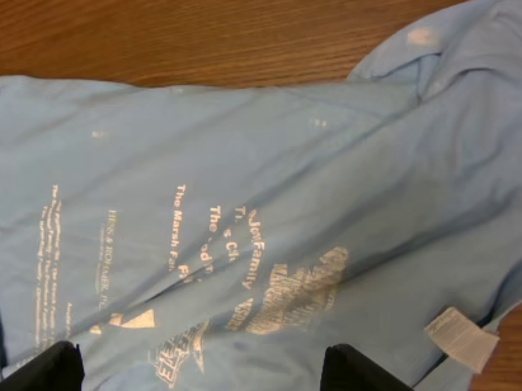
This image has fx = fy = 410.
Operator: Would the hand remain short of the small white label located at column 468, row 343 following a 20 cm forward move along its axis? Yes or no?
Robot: No.
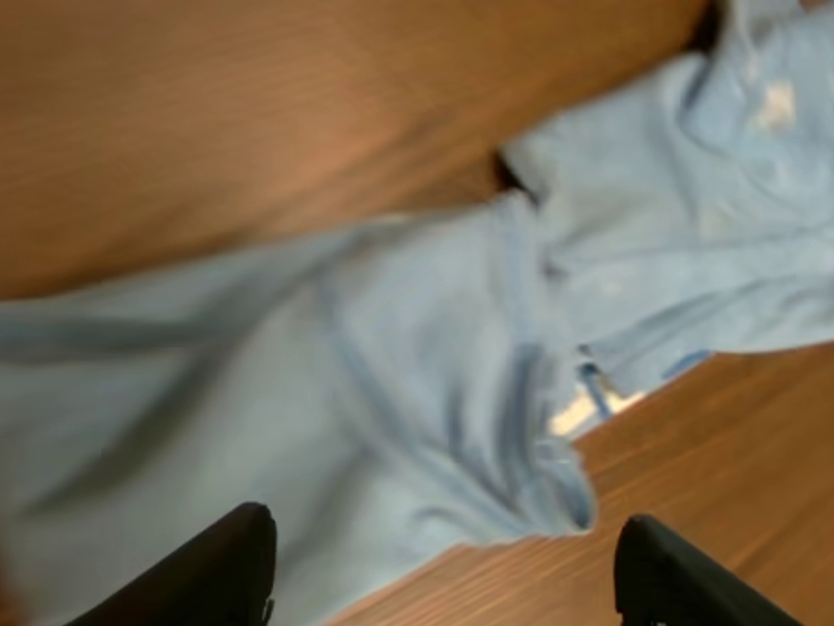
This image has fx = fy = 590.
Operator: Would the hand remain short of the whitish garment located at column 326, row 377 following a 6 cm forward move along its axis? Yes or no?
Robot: Yes.
